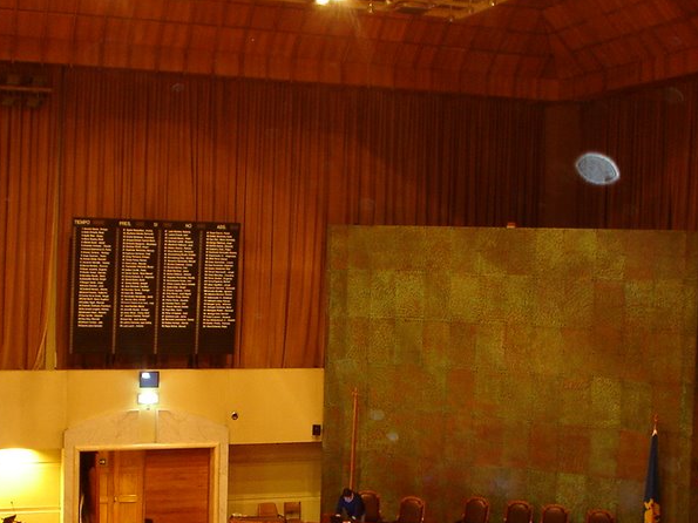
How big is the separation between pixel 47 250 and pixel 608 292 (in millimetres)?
6862

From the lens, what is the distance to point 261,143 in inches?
587

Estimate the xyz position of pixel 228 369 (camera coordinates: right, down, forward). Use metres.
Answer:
(-1.57, 1.41, 14.51)

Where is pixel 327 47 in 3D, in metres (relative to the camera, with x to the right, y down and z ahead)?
(-0.28, -2.82, 14.82)

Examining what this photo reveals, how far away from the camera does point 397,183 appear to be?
15511mm

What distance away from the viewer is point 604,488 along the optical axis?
13.3 meters

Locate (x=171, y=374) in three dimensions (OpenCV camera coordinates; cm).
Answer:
(-226, 145, 1424)

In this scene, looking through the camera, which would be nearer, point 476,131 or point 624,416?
point 624,416

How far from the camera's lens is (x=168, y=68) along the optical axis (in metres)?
14.2

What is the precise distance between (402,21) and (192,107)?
2.95 metres

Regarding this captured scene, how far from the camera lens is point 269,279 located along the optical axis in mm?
14897

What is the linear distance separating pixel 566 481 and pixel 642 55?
5345mm

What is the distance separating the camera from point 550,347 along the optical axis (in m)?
13.5

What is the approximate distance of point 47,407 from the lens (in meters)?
13.7

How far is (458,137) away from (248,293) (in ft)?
12.2

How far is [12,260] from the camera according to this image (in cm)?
1378

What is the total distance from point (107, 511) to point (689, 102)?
9005mm

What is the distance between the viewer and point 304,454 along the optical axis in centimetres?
1533

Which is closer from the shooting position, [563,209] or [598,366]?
[598,366]

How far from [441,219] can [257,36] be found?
11.8ft

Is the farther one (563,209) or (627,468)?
(563,209)
